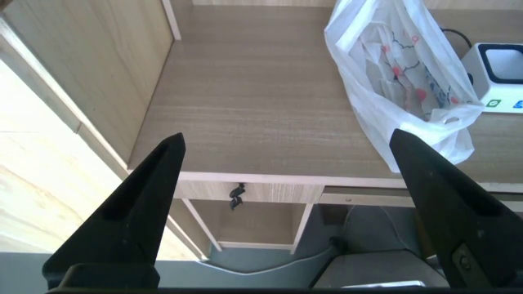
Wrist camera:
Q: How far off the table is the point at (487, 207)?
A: 11.4 inches
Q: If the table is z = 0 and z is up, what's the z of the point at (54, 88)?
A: 6.5 inches
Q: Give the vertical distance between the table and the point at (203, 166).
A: 0.0 inches
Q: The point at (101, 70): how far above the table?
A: 5.1 inches
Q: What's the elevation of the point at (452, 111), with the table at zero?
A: 4.3 inches
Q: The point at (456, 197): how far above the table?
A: 11.3 inches
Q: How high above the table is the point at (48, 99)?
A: 6.4 inches
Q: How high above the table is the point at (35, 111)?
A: 5.9 inches
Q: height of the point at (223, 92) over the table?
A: 0.0 inches
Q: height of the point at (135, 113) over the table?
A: 1.1 inches
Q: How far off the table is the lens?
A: 14.3 inches
